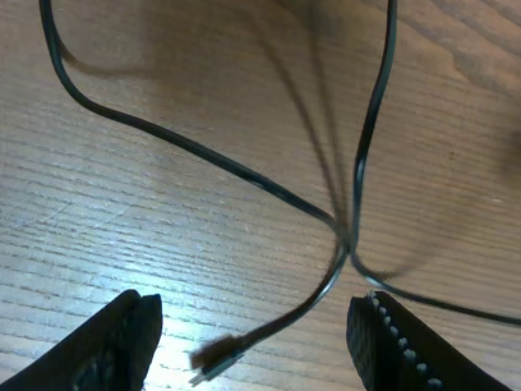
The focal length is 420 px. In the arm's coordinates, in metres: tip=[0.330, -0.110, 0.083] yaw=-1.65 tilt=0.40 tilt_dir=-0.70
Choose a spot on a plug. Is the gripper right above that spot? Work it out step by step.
Plug: pixel (217, 355)
Going straight down, the gripper lands at: (204, 217)
Offset right in the image ≈ 0.006 m
Offset up in the image ≈ -0.069 m
Image right, in the arm's axes = (cos(yaw), sin(yaw)) = (cos(-1.65), sin(-1.65)) = (-0.079, -0.997)
Image up, in the arm's axes = (-sin(yaw), cos(yaw)) = (0.997, -0.079)
Move = offset right × image right + offset up × image up = 0.006 × (-0.079, -0.997) + (-0.069) × (0.997, -0.079) = (-0.069, -0.001) m
Target = tip + move = (0.330, -0.110) + (-0.069, -0.001) = (0.261, -0.111) m
Distance to move = √((-0.069)² + (-0.001)²) = 0.069 m
Lined up (within 0.02 m)? 0.069 ≥ 0.02, so no
